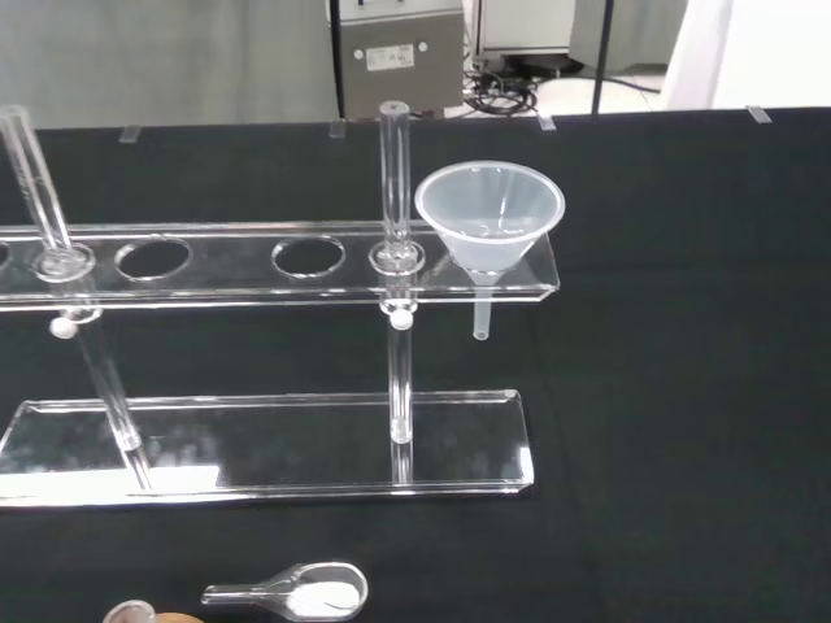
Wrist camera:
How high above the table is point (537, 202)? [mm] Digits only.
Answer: 213
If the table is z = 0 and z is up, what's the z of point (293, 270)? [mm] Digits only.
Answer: 177
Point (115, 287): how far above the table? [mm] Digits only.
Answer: 183
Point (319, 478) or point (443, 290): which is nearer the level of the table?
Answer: point (319, 478)
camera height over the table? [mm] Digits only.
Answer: 484
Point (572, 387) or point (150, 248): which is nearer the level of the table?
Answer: point (572, 387)
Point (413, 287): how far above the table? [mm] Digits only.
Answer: 182
